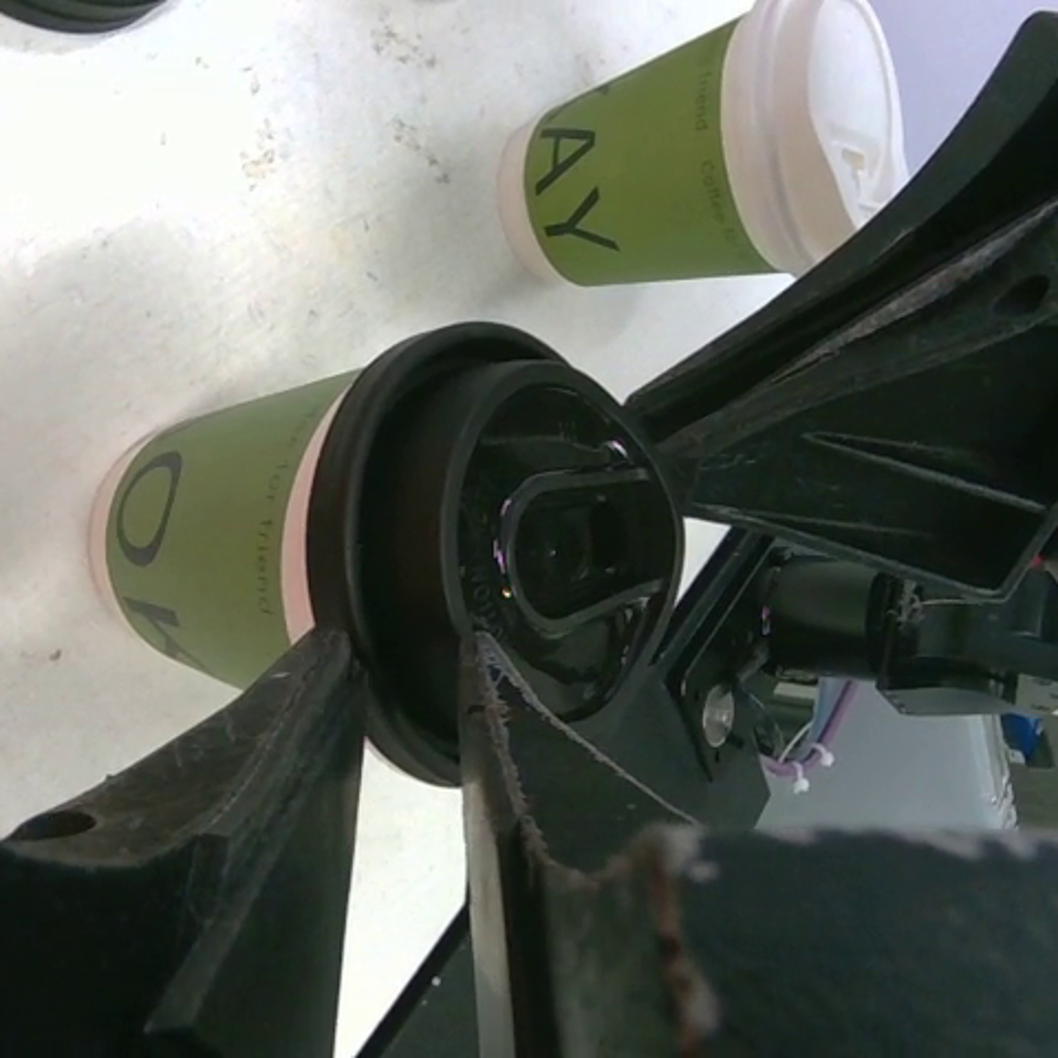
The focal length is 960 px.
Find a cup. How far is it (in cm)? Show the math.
Position in the image: (710, 170)
Edges: (655, 57), (767, 272)
Apparent size = sqrt((767 - 655)^2 + (272 - 57)^2) = 242 px
True size: about 7.7 cm
Distance = focal length * true size / apparent size = 960 * 7.7 / 242 = 30.5 cm
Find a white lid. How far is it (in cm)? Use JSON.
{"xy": [807, 87], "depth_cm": 26.2}
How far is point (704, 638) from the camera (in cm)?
45.8
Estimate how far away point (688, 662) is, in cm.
44.8
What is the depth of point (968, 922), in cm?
3.1
